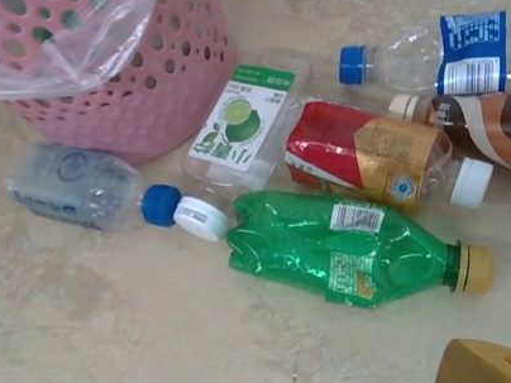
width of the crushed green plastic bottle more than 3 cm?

Yes

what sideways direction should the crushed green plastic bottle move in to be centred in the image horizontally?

Left

